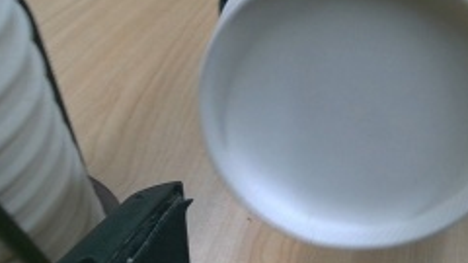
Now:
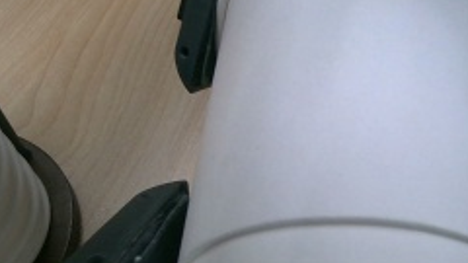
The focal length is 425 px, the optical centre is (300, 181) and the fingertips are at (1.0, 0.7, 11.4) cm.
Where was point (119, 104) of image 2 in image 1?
[167, 149]
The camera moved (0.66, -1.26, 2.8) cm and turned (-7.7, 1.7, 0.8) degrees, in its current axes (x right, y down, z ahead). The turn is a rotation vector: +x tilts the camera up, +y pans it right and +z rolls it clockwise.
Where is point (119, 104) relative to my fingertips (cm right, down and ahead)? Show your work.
In image 1: (167, 149)
Lens distortion: small
Corrected for the turn = (167, 149) rotated by (7.7, -1.7, -0.8) degrees = (149, 92)
Shift in x = 149 − 119 = 30 px
Pixels from centre = 149 − 300 = -151 px
Depth = (focal length × move right − pixels from centre × move ahead) ÷ shift = (425 × 0.66 − (-151) × 2.8) ÷ 30 = (280.5 − (-422.8)) ÷ 30 = 703.3 ÷ 30 = 23.4 cm
Right of the camera = (x − centre x) × depth ÷ focal length = (119 − 300) × 23.4 ÷ 425 = -10.0 cm
Down from the camera = (y − centre y) × depth ÷ focal length = (104 − 181) × 23.4 ÷ 425 = -4.2 cm
From the fingertips = (right, down, depth) − fingertips = (-10.0, -4.2, 23.4) − (1.0, 0.7, 11.4) = (-11.0, -4.9, 12.0) cm
Between the fingers? no
